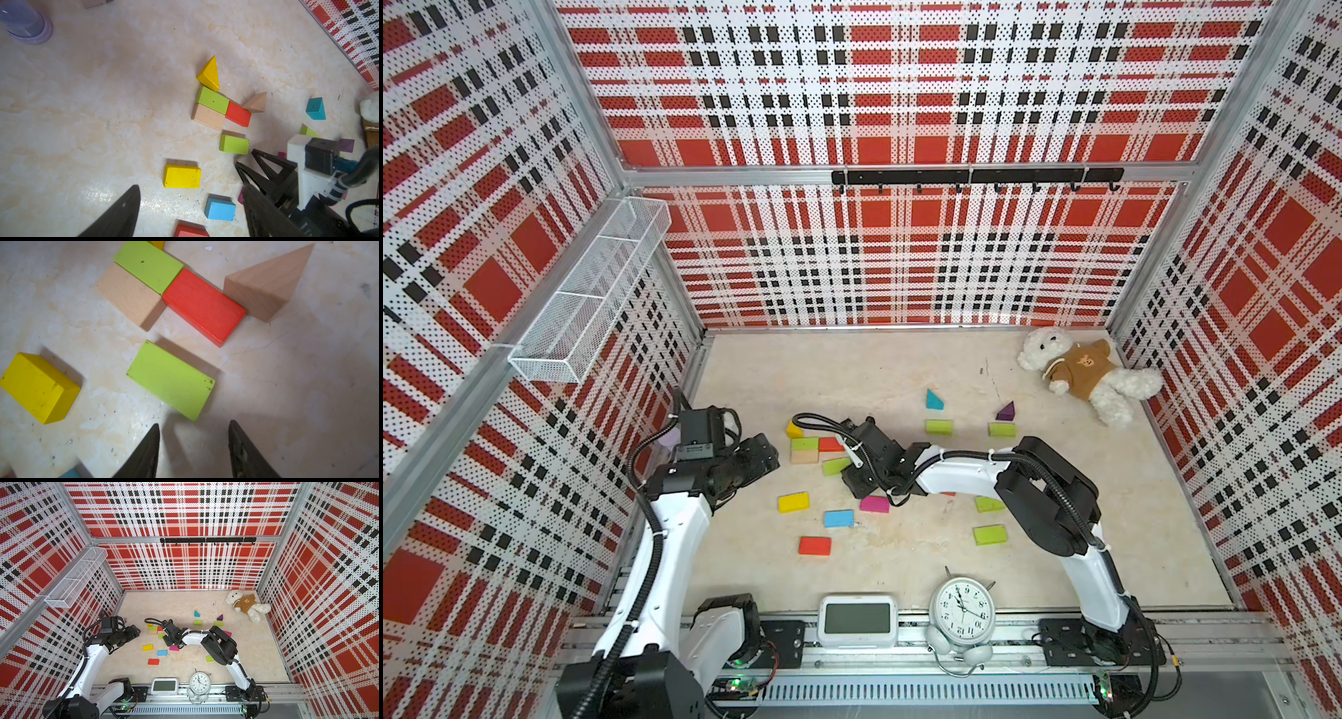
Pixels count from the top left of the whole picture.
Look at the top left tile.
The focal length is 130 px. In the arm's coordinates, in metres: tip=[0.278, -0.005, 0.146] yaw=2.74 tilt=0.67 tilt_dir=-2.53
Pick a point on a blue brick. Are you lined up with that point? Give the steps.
Blue brick: pixel (220, 207)
Going straight down, the gripper lands at: (160, 156)
Error right in the image ≈ 0.110 m
Error up in the image ≈ -0.092 m
Image right, in the arm's axes = (cos(yaw), sin(yaw)) = (cos(2.74), sin(2.74)) = (-0.920, 0.391)
Image up, in the arm's axes = (-sin(yaw), cos(yaw)) = (-0.391, -0.920)
Move = error right × image right + error up × image up = 0.110 × (-0.920, 0.391) + (-0.092) × (-0.391, -0.920) = (-0.065, 0.128) m
Target = tip + move = (0.278, -0.005) + (-0.065, 0.128) = (0.213, 0.123) m
Distance to move = √((-0.065)² + 0.128²) = 0.144 m
Lined up (within 0.02 m)? 0.144 ≥ 0.02, so no
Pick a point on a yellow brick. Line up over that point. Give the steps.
Yellow brick: pixel (182, 176)
Going straight down, the gripper lands at: (160, 156)
Error right in the image ≈ 0.034 m
Error up in the image ≈ -0.030 m
Image right, in the arm's axes = (cos(yaw), sin(yaw)) = (cos(2.74), sin(2.74)) = (-0.920, 0.391)
Image up, in the arm's axes = (-sin(yaw), cos(yaw)) = (-0.391, -0.920)
Move = error right × image right + error up × image up = 0.034 × (-0.920, 0.391) + (-0.030) × (-0.391, -0.920) = (-0.020, 0.041) m
Target = tip + move = (0.278, -0.005) + (-0.020, 0.041) = (0.258, 0.036) m
Distance to move = √((-0.020)² + 0.041²) = 0.046 m
Already lined up (within 0.02 m)? 0.046 ≥ 0.02, so no
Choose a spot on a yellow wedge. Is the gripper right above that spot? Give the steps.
Yellow wedge: pixel (209, 74)
Going straight down, the gripper lands at: (160, 156)
Error right in the image ≈ 0.074 m
Error up in the image ≈ 0.127 m
Image right, in the arm's axes = (cos(yaw), sin(yaw)) = (cos(2.74), sin(2.74)) = (-0.920, 0.391)
Image up, in the arm's axes = (-sin(yaw), cos(yaw)) = (-0.391, -0.920)
Move = error right × image right + error up × image up = 0.074 × (-0.920, 0.391) + 0.127 × (-0.391, -0.920) = (-0.118, -0.088) m
Target = tip + move = (0.278, -0.005) + (-0.118, -0.088) = (0.160, -0.093) m
Distance to move = √((-0.118)² + (-0.088)²) = 0.147 m
Lined up (within 0.02 m)? 0.147 ≥ 0.02, so no
